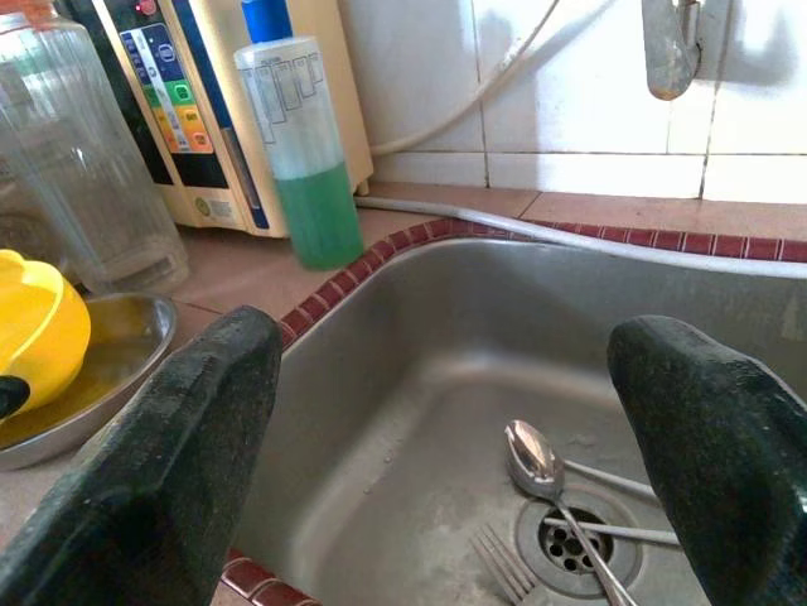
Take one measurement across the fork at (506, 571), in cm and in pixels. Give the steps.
Real span: about 2.3 cm
Opposite edges: (496, 579), (523, 561)
Span in the image = sqrt((523 - 496)^2 + (579 - 561)^2) = 32 px
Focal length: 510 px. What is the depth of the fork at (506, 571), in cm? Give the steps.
Distance = focal length * real span / span in the image = 510 * 2.3 / 32 = 36.7 cm
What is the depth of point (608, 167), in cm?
44.3
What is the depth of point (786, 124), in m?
0.366
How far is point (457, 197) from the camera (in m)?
0.503
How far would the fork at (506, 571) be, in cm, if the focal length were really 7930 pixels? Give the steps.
Distance = focal length * real span / span in the image = 7930 * 2.3 / 32 = 570.0 cm
